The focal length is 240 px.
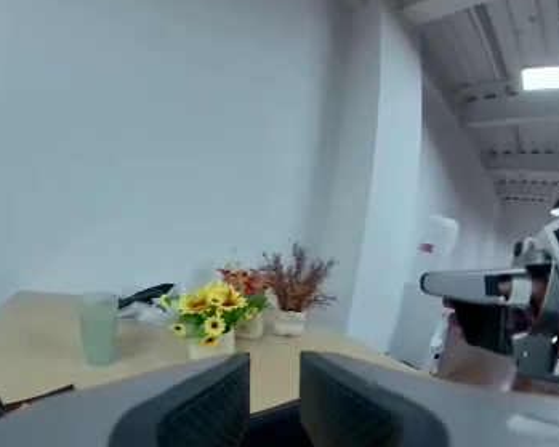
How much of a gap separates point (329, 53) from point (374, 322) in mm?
1566

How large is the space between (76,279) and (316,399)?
0.913 m

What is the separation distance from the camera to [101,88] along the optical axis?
0.661m

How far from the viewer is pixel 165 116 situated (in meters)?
0.805

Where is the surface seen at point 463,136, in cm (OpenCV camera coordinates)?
(249.6, -121.4, 276.8)

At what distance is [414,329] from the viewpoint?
4.737 ft

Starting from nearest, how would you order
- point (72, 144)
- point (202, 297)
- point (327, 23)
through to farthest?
1. point (202, 297)
2. point (72, 144)
3. point (327, 23)

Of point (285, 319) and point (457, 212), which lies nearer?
point (285, 319)

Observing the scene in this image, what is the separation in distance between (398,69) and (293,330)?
154.5 centimetres

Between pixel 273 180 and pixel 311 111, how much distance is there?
0.442 m

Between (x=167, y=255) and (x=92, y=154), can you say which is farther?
(x=167, y=255)

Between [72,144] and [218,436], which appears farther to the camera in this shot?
[72,144]

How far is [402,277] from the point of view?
54.10 inches

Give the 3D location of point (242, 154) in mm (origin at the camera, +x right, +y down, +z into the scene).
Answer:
(-154, -292, 998)

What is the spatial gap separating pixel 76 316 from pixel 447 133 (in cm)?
341.5

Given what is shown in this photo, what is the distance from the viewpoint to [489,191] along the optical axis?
12.115ft

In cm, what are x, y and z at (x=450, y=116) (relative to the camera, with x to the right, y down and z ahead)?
(203.9, -131.2, 244.4)

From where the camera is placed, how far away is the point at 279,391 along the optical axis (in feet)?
1.373

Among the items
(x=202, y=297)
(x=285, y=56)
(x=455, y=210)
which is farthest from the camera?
(x=455, y=210)

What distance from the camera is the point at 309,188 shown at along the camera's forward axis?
1226 millimetres

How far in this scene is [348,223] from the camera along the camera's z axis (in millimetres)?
1215

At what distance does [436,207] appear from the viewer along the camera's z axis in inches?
91.73

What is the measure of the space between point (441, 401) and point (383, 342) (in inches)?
62.29
